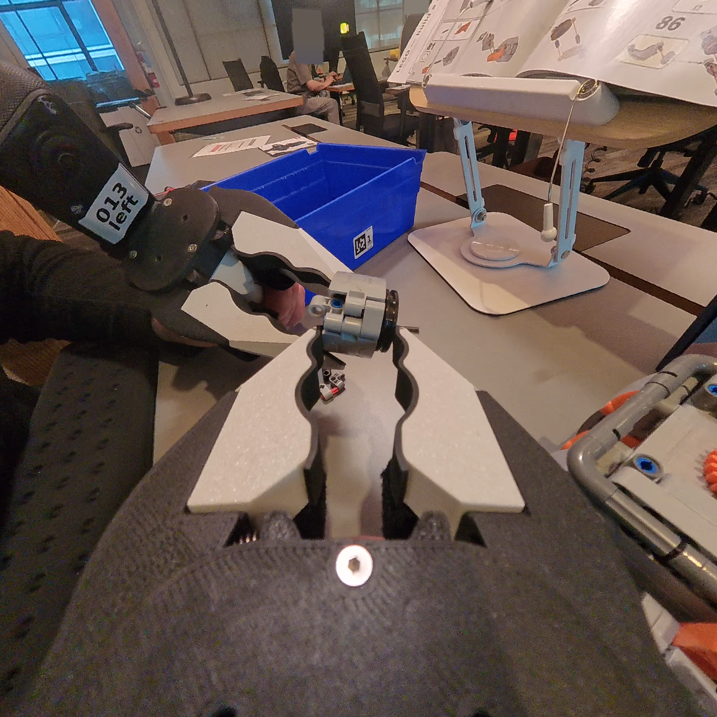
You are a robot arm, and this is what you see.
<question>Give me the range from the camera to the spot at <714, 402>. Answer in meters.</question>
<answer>0.109 m</answer>
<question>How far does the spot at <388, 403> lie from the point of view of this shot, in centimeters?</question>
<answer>26.0 cm</answer>
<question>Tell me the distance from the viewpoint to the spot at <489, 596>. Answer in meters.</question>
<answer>0.046 m</answer>
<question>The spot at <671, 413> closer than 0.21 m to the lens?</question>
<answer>yes</answer>
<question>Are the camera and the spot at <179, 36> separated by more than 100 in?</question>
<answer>yes</answer>
